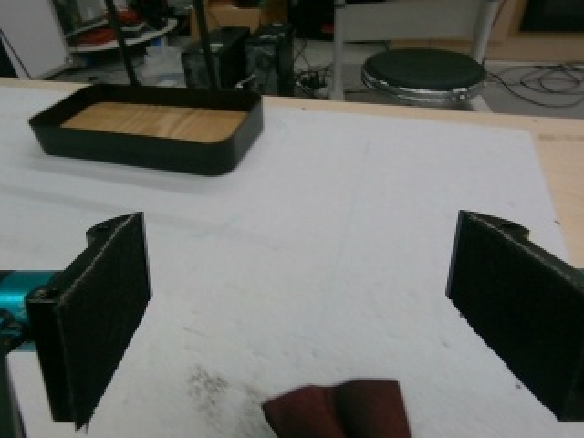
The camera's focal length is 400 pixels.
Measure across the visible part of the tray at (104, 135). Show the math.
Physical size ≈ 20.8 cm
Opposite edges: (30, 122), (257, 134)
Size in pixels = sqrt((257 - 30)^2 + (134 - 122)^2) = 227 px
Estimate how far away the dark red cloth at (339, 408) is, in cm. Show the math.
Physical size ≈ 5.5 cm
Opposite edges: (263, 408), (404, 408)
Size in pixels = 404 - 263 = 141 px
Distance = focal length * physical size / size in pixels = 400 * 5.5 / 141 = 15.6 cm
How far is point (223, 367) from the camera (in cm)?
18.4
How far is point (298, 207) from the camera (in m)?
0.273
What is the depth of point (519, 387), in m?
0.166
